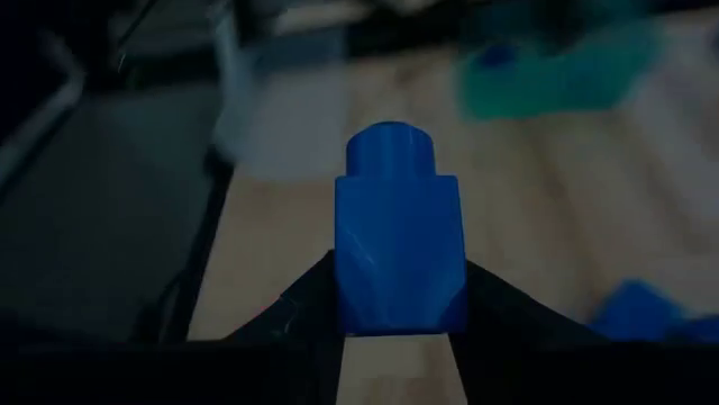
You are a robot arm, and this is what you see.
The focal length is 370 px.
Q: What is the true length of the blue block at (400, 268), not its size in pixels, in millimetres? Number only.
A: 53
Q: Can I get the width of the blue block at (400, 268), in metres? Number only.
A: 0.030
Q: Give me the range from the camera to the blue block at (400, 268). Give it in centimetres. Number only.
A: 8.2
